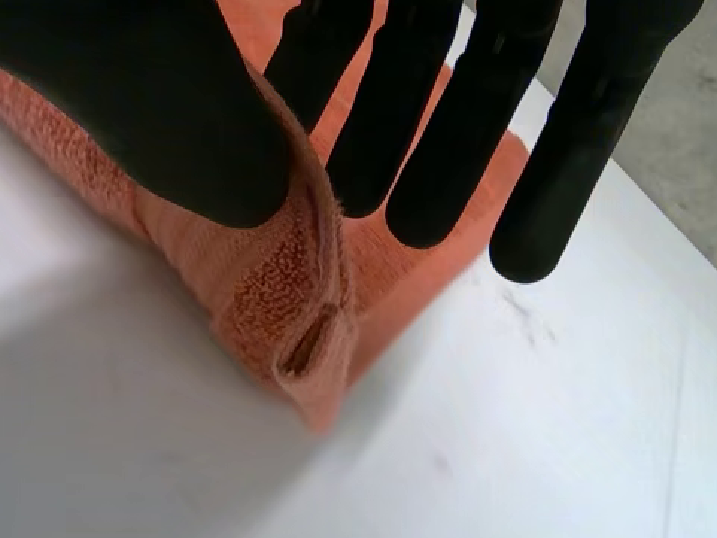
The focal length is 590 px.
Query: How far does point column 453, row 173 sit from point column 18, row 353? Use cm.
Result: 11.0 cm
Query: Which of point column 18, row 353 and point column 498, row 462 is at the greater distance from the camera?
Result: Point column 498, row 462
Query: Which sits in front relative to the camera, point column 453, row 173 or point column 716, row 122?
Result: Point column 453, row 173
